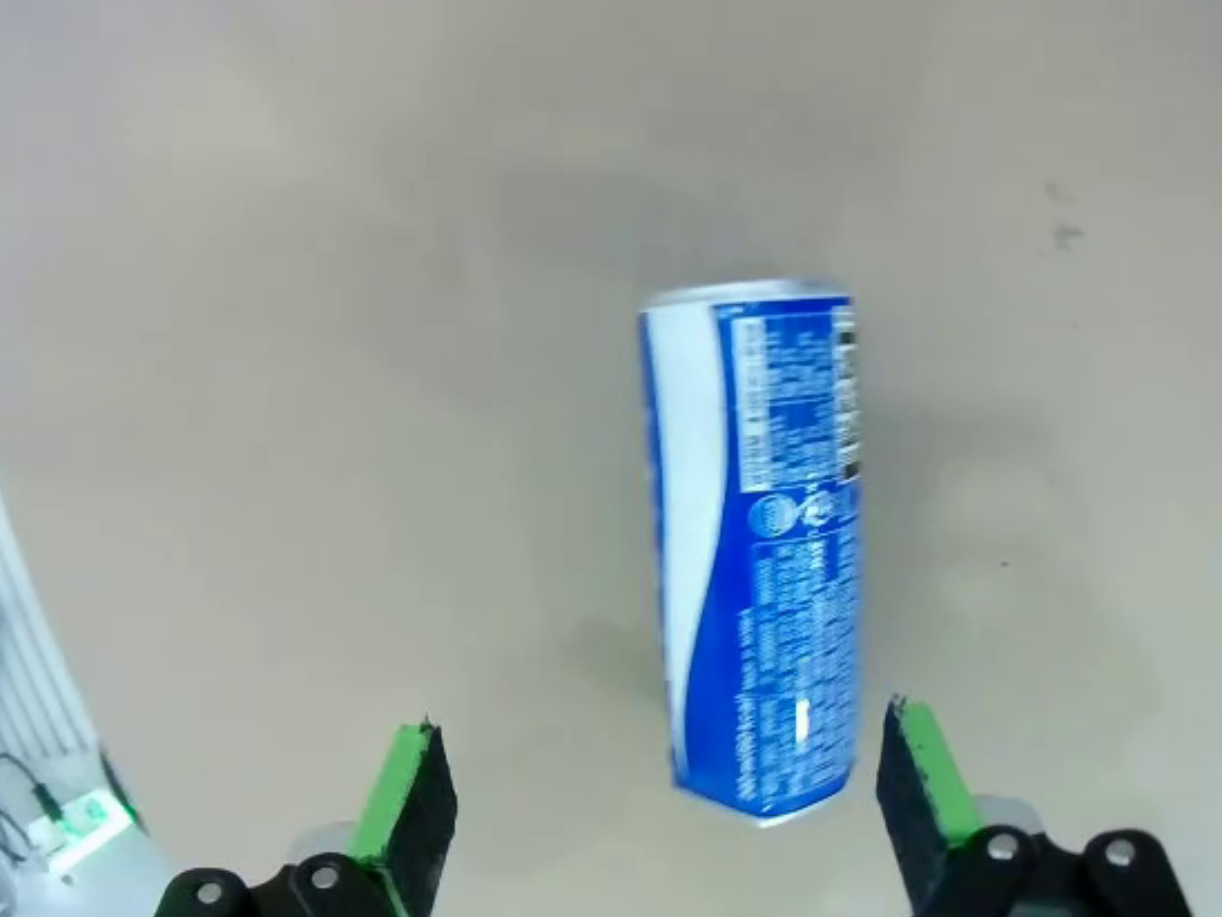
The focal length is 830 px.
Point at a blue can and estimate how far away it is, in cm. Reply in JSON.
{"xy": [752, 387], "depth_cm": 17.8}
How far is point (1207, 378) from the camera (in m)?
0.202
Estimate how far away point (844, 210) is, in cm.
21.2
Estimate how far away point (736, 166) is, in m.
0.214
